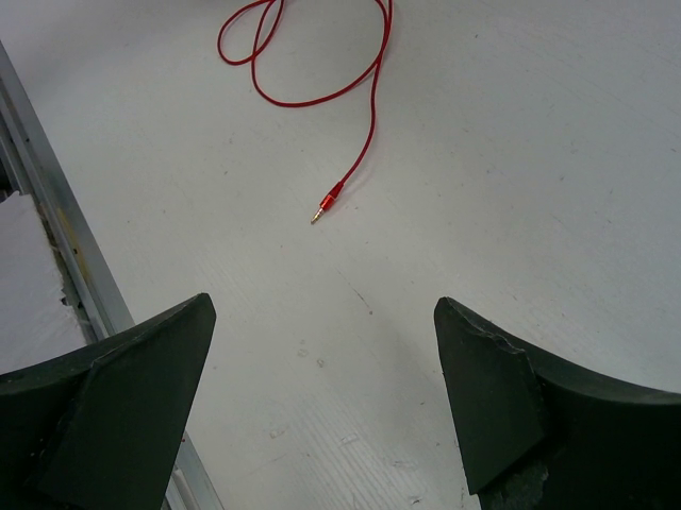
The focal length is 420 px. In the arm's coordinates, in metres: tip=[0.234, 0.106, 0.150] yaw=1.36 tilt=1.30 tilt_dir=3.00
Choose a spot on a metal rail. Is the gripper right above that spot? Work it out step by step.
Metal rail: pixel (64, 255)
Spot straight below the gripper: (384, 367)
Offset right in the picture ≈ -0.304 m
Offset up in the picture ≈ 0.116 m
Picture right, in the arm's axes = (cos(yaw), sin(yaw)) = (cos(1.36), sin(1.36)) = (0.209, 0.978)
Picture up, in the arm's axes = (-sin(yaw), cos(yaw)) = (-0.978, 0.209)
Move = offset right * picture right + offset up * picture up = -0.304 * (0.209, 0.978) + 0.116 * (-0.978, 0.209) = (-0.177, -0.273) m
New position = tip + move = (0.234, 0.106) + (-0.177, -0.273) = (0.057, -0.167) m
Length of the move = sqrt((-0.177)^2 + (-0.273)^2) = 0.325 m
Lined up (within 0.02 m)? 0.325 >= 0.02, so no
